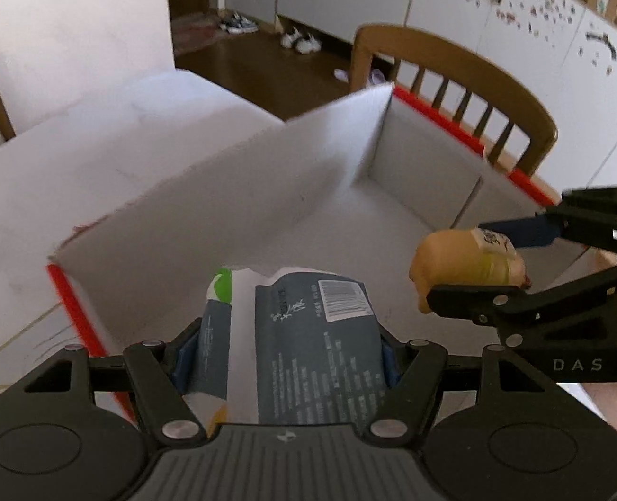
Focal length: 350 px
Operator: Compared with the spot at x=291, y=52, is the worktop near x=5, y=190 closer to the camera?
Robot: yes
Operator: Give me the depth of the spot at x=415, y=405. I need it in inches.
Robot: 2.7
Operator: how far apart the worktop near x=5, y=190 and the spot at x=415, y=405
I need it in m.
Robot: 0.441
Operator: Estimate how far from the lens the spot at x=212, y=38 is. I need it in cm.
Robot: 214.5
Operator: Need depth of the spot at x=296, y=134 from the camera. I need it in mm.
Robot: 227
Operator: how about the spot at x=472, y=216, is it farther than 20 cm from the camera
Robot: yes
